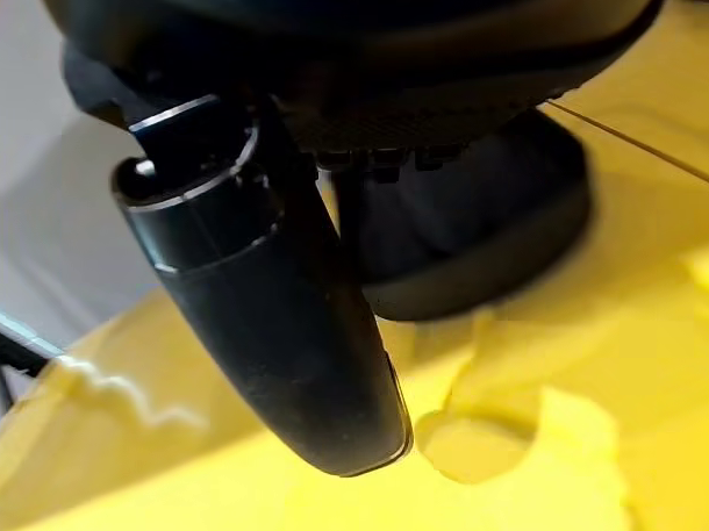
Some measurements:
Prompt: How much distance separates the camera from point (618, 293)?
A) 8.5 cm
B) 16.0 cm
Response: B) 16.0 cm

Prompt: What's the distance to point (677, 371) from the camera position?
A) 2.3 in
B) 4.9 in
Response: B) 4.9 in

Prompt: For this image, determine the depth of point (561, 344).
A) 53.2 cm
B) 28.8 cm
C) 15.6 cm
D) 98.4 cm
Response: C) 15.6 cm

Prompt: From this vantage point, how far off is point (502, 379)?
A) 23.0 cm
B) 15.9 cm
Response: B) 15.9 cm

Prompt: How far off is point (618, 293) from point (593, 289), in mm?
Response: 11 mm

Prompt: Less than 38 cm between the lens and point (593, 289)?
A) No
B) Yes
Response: B) Yes

